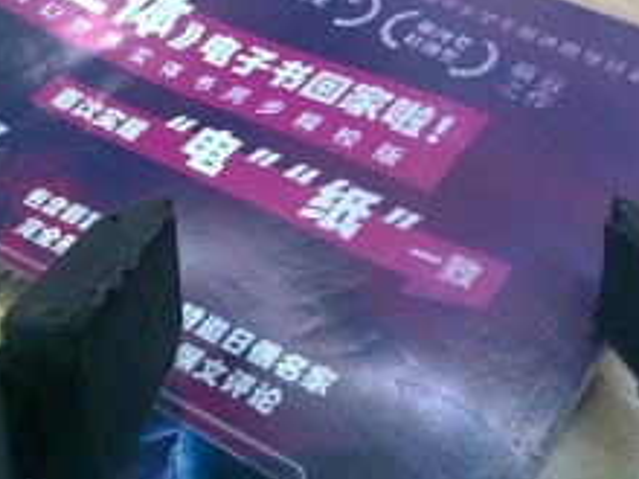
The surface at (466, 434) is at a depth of 9.9 cm.
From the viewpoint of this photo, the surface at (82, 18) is 15.7 cm away.
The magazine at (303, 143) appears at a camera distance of 13.3 cm.
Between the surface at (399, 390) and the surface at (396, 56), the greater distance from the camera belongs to the surface at (396, 56).
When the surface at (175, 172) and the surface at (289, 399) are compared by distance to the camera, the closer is the surface at (289, 399).
